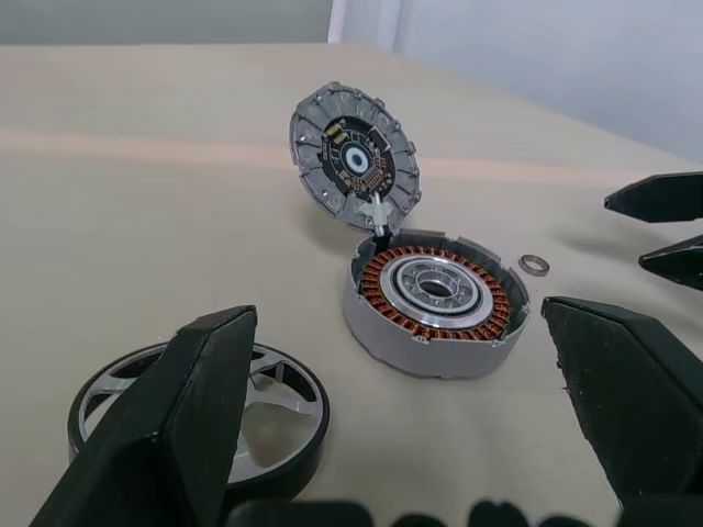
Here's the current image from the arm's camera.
Please tell me the depth of the spot at (472, 251) as seen from the camera.
24 cm

So how far away from us is the spot at (404, 344) in this picture?
18 cm

I'm trying to figure out if the spot at (503, 45) or the spot at (635, 443) is closer to the camera. Which?
The spot at (635, 443)

Which is farther from the spot the photo was taken from, the spot at (213, 376) or the spot at (346, 92)?
The spot at (346, 92)

